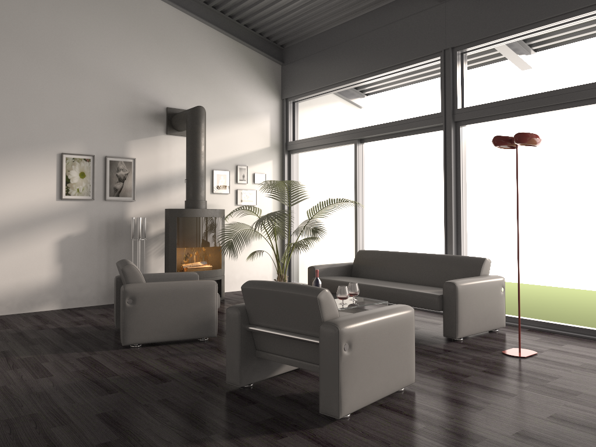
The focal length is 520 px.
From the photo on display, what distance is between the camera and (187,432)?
2.68m

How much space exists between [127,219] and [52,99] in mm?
1743

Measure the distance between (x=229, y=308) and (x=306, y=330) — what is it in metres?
0.61

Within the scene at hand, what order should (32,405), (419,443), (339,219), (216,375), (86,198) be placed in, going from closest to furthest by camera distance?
(419,443) → (32,405) → (216,375) → (86,198) → (339,219)

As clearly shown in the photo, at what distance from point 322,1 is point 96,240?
4372 mm

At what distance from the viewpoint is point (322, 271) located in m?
6.19

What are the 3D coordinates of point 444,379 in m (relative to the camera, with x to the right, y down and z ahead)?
(1.01, 1.21, 3.55)

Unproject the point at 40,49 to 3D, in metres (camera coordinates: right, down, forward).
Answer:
(-3.13, -1.87, 6.26)

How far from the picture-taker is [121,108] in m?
6.86

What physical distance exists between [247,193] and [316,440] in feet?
18.7

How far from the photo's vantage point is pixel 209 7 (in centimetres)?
763

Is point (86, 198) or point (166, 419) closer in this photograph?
point (166, 419)

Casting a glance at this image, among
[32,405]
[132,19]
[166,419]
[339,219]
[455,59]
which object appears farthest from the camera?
[339,219]

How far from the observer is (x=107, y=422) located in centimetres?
281

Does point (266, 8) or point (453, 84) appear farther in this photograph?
point (266, 8)

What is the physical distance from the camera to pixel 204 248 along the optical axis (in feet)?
22.9

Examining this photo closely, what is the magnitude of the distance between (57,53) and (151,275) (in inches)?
125

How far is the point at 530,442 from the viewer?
255 centimetres

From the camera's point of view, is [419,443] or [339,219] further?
[339,219]

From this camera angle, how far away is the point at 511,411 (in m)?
2.96

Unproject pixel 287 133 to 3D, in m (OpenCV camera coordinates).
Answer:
(-0.17, -1.14, 8.42)

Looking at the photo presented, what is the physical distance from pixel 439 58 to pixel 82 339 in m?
4.94

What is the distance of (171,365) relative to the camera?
3.89 meters
